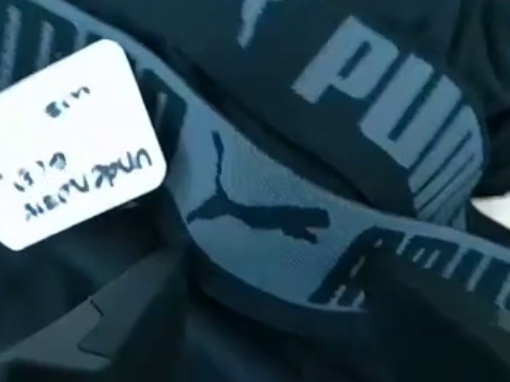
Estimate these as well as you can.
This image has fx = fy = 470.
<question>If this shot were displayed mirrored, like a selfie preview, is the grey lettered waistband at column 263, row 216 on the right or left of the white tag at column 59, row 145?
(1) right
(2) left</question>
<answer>2</answer>
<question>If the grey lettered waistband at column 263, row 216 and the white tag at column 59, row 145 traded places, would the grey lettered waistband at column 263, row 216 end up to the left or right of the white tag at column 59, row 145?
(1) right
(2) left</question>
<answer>2</answer>
